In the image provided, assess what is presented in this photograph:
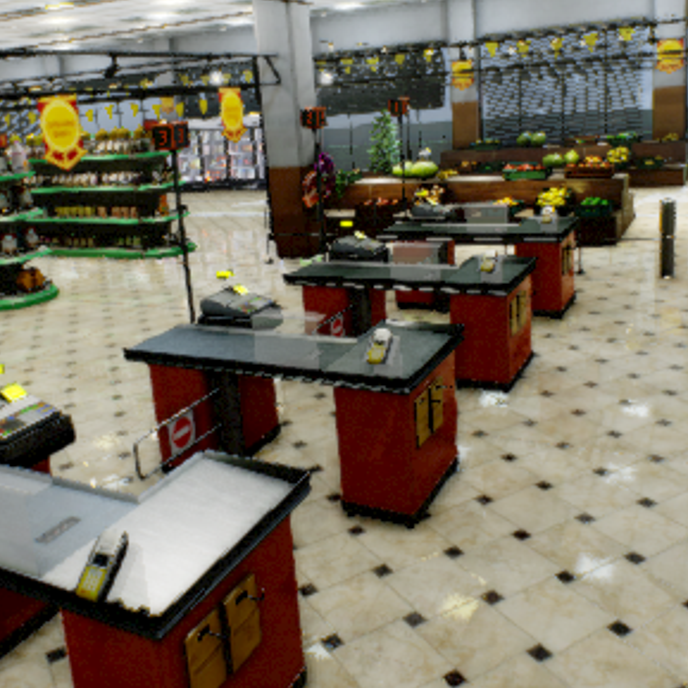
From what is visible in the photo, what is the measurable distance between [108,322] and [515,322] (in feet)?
18.3

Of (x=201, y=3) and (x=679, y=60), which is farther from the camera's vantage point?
(x=679, y=60)

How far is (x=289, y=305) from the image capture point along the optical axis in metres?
10.0

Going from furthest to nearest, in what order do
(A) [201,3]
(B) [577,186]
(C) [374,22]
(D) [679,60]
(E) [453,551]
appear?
(C) [374,22]
(D) [679,60]
(A) [201,3]
(B) [577,186]
(E) [453,551]

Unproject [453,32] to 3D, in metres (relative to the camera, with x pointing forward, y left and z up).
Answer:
(19.89, -2.94, 8.47)

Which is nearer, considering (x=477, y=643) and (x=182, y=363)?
(x=477, y=643)

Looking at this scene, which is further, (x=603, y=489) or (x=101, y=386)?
(x=101, y=386)

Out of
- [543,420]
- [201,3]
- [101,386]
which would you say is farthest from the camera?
[201,3]

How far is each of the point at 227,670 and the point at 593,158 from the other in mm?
17666

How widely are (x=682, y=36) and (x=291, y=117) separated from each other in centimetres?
1063

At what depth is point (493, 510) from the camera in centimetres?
501

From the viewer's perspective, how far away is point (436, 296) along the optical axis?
9.19 m

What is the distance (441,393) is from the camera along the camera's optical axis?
5.03 metres

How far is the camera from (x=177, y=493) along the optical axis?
345 cm

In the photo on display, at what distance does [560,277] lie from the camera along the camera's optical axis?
846cm

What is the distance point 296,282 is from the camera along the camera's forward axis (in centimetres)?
729

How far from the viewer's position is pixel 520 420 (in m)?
6.25

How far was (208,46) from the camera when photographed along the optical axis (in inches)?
928

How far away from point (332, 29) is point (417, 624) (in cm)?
2058

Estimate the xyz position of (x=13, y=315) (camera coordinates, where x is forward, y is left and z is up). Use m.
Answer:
(10.59, 4.69, 0.44)

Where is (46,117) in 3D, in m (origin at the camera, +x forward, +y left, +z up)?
(7.86, 3.21, 2.46)

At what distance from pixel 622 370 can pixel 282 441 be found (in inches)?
127

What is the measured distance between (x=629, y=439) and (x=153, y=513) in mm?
3843
